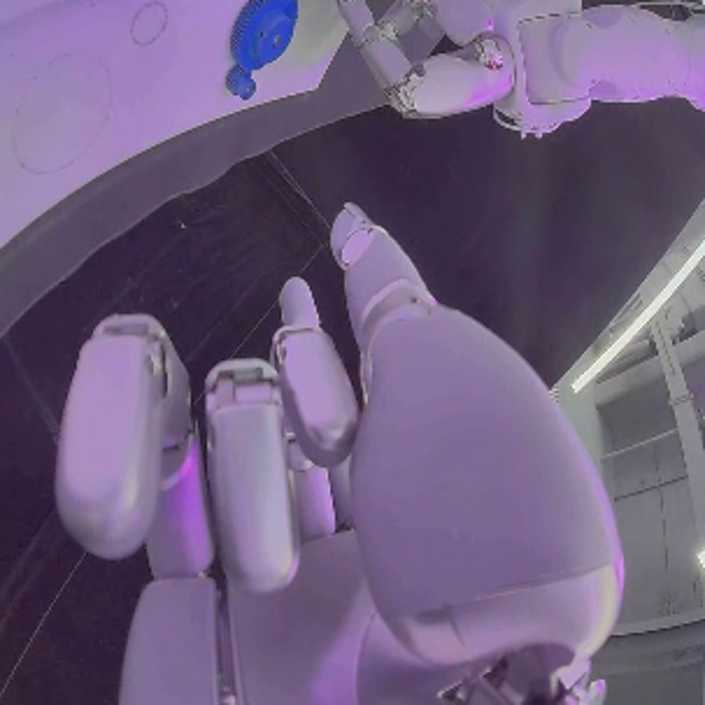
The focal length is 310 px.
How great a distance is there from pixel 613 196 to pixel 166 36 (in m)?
1.056

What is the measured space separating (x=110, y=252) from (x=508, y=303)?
1.184 metres

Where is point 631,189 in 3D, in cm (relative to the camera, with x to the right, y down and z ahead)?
(81.3, -38.7, 63.9)

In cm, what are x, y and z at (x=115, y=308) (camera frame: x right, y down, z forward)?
(-54.5, -7.5, 60.9)

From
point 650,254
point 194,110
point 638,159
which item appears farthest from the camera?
point 650,254

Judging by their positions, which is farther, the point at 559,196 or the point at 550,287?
the point at 550,287

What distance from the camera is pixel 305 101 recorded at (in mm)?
363

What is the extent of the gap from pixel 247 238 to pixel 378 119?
17.91 inches

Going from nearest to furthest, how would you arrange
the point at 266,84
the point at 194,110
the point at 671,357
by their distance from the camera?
the point at 194,110
the point at 266,84
the point at 671,357

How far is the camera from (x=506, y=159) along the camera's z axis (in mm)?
746

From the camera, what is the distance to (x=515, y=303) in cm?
98.2

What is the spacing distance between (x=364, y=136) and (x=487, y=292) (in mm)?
570

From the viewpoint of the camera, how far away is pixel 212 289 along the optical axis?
2.478 ft

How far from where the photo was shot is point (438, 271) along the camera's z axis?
0.992 m

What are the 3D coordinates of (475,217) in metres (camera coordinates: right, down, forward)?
(0.370, -0.331, 0.871)

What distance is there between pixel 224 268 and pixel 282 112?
515 mm

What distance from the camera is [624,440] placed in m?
2.049

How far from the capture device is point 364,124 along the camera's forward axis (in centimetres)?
81.1

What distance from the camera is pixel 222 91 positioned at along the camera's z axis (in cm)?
22.4

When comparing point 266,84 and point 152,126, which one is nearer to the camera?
point 152,126

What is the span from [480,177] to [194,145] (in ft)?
2.608

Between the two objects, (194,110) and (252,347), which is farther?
(252,347)

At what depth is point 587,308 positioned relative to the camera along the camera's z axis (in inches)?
35.15
